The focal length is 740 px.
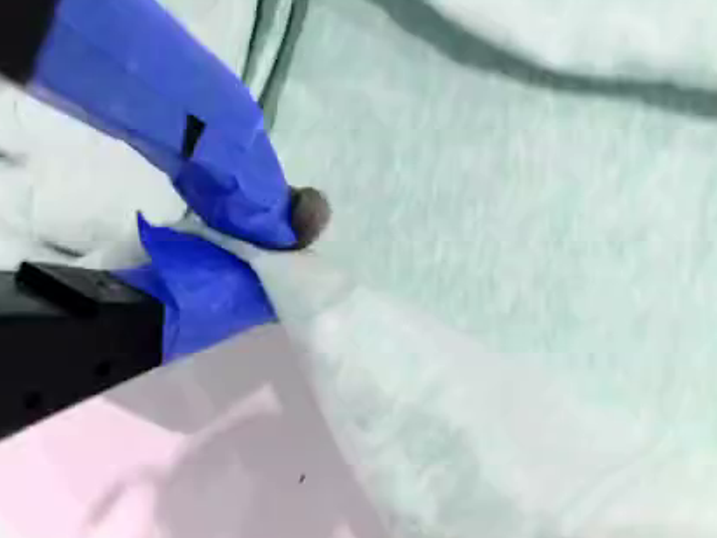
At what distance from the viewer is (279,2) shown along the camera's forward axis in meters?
0.178

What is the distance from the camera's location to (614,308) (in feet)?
0.449

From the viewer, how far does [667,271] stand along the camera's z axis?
13.3cm

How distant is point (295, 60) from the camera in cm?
17.5

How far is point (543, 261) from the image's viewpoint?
5.62 inches
